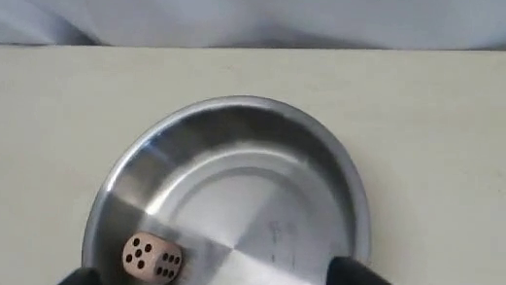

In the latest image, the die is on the left.
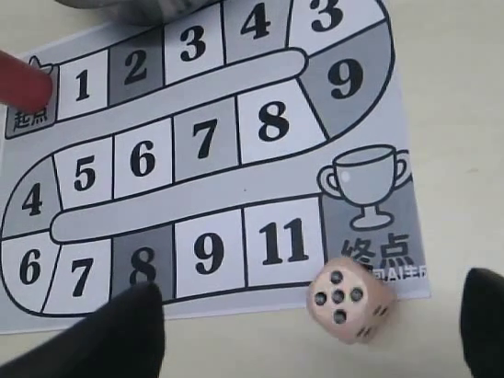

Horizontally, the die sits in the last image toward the right.
